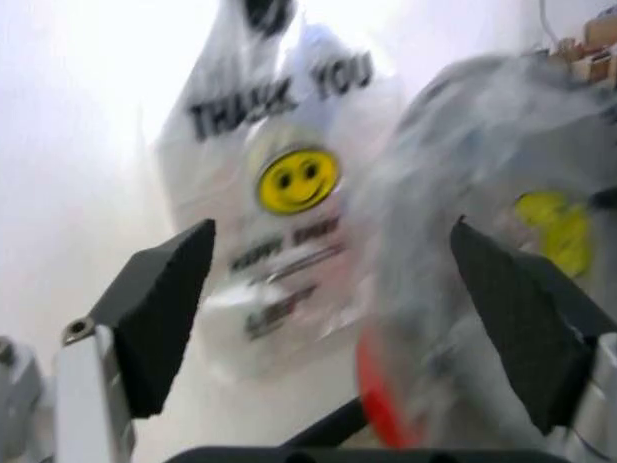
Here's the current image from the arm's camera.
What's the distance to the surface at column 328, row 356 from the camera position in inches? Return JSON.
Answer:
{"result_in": 20.6}
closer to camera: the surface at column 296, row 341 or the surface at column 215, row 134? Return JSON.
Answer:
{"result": "surface at column 215, row 134"}
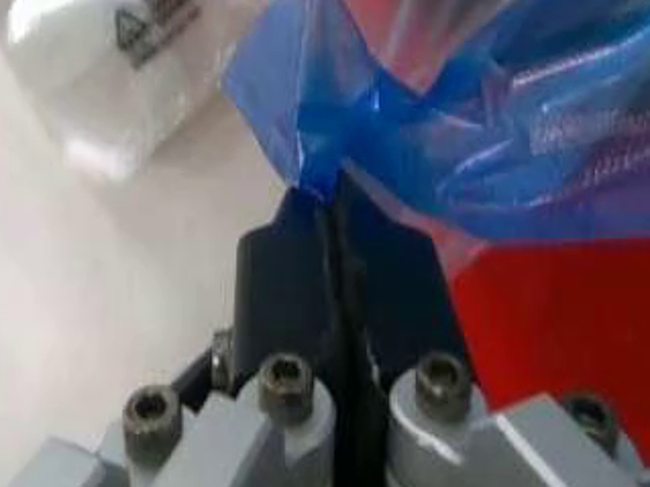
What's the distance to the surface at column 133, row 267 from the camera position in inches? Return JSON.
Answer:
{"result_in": 17.9}
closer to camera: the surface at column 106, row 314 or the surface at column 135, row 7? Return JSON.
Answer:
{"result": "surface at column 135, row 7"}
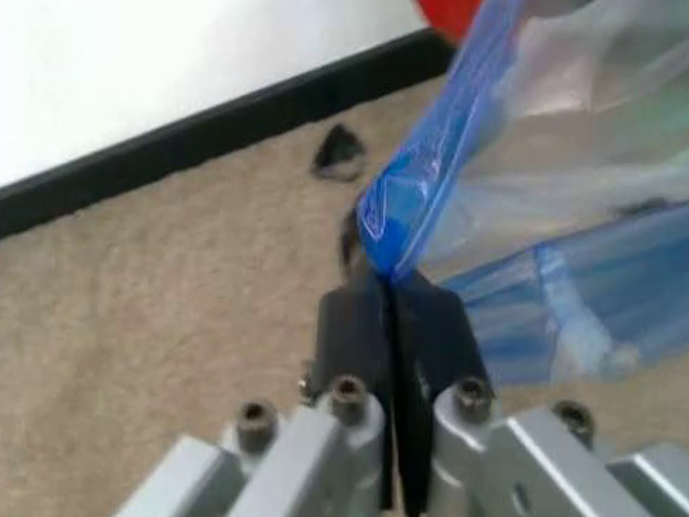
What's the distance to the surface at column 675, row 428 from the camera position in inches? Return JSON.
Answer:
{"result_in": 14.2}
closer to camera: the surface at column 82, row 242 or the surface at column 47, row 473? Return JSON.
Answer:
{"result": "surface at column 47, row 473"}
